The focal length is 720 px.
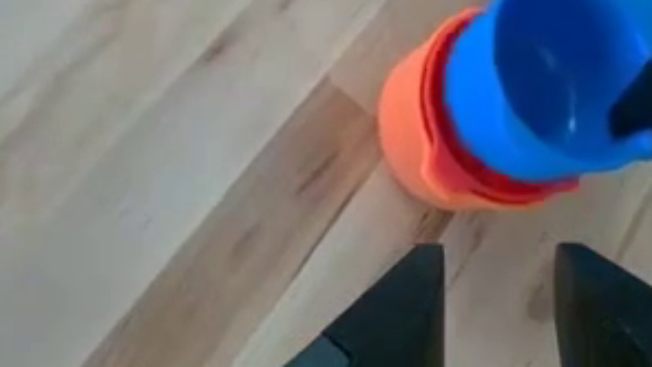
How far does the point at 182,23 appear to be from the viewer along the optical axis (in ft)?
1.001

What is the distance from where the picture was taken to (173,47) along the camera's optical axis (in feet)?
0.992

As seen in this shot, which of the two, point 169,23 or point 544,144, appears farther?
point 169,23

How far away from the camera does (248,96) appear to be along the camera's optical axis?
0.310 m

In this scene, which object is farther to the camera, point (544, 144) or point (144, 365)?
point (144, 365)

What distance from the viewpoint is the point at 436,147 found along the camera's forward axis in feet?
0.893

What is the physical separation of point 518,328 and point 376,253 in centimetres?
8.2

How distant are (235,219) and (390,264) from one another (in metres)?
0.071

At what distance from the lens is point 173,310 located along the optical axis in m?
0.289

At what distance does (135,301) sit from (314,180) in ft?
0.281

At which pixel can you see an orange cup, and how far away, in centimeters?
(421, 138), 27.7 centimeters

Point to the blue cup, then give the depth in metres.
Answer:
[553,76], 0.264 metres

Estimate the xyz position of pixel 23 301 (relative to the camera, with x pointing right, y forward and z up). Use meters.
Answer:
(-0.105, 0.273, -0.041)

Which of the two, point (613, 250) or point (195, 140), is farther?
point (613, 250)

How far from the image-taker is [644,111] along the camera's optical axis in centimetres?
23.8

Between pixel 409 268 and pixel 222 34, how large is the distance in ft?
0.767

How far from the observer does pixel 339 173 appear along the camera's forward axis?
1.046ft

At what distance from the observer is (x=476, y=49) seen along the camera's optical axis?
249 mm

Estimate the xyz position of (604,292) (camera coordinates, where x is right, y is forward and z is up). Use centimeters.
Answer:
(3.4, 8.4, -1.3)
